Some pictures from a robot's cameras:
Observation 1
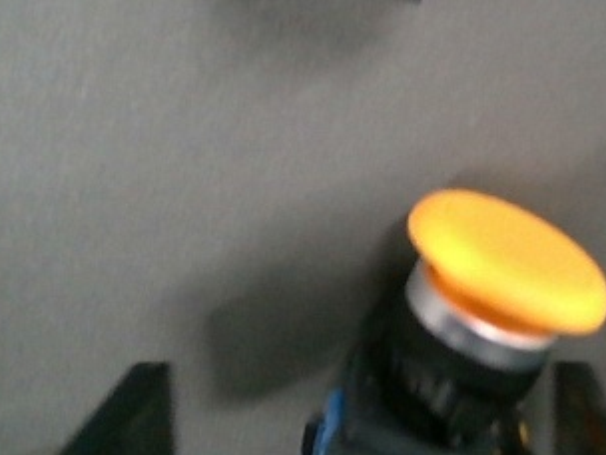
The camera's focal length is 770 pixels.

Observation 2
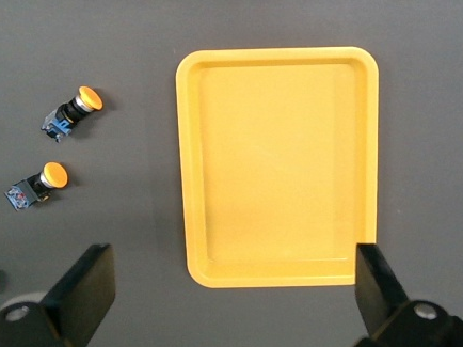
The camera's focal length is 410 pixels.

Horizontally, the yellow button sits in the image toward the left.
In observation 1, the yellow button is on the right.
